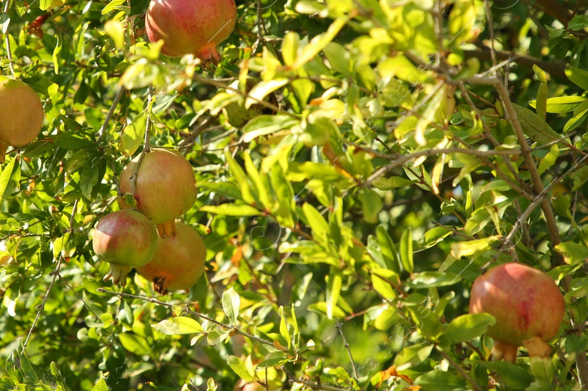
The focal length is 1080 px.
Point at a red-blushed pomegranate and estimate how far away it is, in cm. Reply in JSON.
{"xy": [519, 309], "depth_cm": 86.0}
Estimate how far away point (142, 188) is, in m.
1.00
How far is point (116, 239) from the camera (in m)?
0.99
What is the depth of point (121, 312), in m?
1.23
